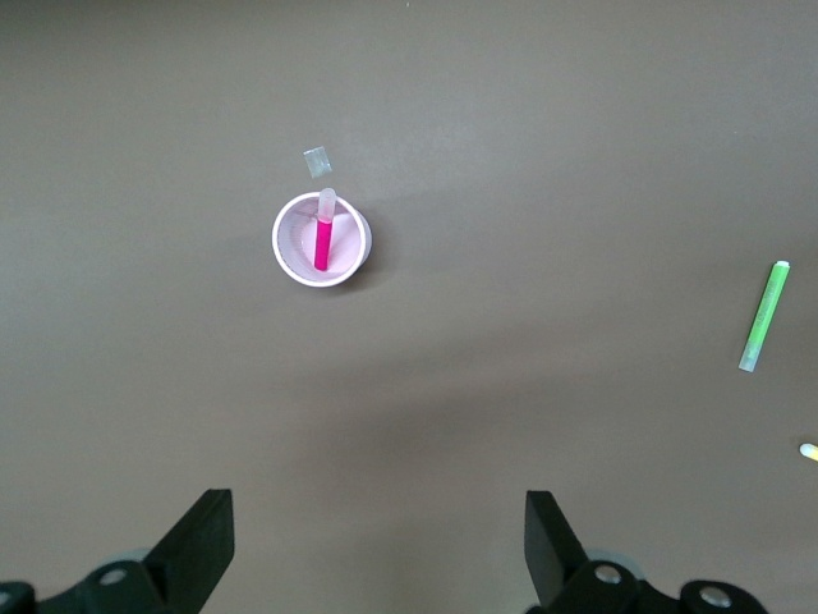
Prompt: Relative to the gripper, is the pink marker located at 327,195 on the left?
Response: Yes.

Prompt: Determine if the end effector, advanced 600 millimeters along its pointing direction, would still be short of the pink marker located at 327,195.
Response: No.

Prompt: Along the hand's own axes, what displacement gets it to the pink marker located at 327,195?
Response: Left: 70 millimeters, then up: 145 millimeters, then forward: 312 millimeters.

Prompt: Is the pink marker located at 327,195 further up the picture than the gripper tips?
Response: Yes.

